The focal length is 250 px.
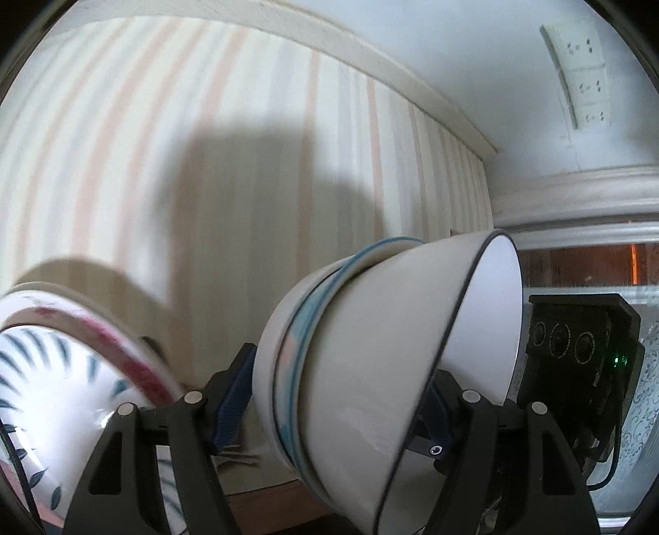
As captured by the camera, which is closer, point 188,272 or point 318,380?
point 318,380

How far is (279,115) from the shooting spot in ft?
0.656

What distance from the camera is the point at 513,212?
0.449 meters

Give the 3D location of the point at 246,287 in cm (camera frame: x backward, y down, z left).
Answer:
(-18.4, 0.6, 6.4)

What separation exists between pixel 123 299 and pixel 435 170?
409 mm

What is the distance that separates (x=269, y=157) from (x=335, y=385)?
0.193 metres

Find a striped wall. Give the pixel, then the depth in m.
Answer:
(247, 185), 0.185 m

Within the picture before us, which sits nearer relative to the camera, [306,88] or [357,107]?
[306,88]

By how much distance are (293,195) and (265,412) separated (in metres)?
0.174

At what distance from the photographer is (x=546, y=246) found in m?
0.420

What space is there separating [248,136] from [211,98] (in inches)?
2.17

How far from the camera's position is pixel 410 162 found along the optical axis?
0.304 metres

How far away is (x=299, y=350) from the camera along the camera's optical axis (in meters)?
0.079

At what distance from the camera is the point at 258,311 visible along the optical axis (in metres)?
0.188

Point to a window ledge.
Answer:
(577, 206)

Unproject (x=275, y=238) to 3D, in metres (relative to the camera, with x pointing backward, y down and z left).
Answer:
(-0.198, -0.032, 0.044)

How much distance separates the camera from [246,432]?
6.89 inches

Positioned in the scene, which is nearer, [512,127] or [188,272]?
[188,272]

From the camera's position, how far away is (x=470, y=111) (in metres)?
0.334
